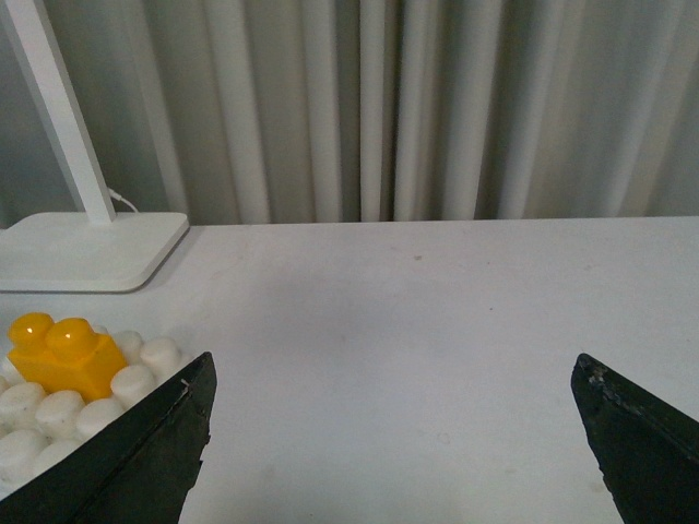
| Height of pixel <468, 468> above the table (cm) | 0.0 |
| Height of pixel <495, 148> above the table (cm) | 8.9 |
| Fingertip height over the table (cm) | 18.0 |
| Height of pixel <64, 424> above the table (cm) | 2.8 |
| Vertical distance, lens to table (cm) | 25.1 |
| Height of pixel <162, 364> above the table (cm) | 2.5 |
